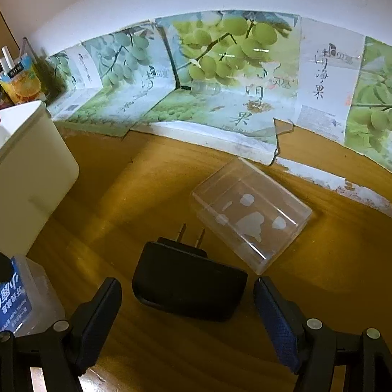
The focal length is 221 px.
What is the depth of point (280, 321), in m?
0.079
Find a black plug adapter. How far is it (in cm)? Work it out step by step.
Pixel: (187, 280)
Endpoints: (140, 256), (243, 289)
Apparent size = √((243 − 140)² + (289 − 256)²) = 108 px
Physical size ≈ 5.7 cm
Distance from the camera = focal length × physical size ÷ apparent size = 221 × 5.7 ÷ 108 = 11.7 cm
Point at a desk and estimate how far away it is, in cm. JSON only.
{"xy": [346, 290], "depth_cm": 10.8}
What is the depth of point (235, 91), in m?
0.218
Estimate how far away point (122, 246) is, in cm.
15.2
